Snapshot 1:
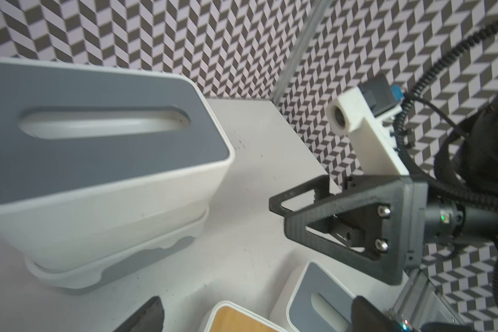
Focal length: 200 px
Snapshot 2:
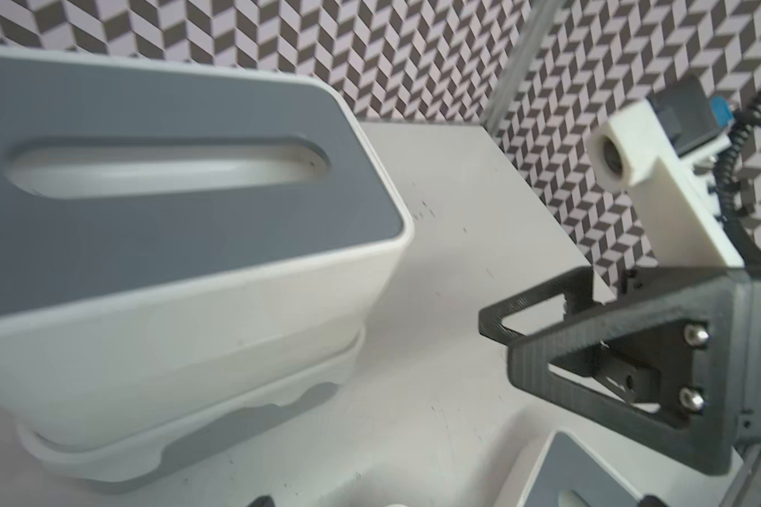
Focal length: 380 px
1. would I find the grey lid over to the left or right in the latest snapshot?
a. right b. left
b
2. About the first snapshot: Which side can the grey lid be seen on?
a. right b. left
b
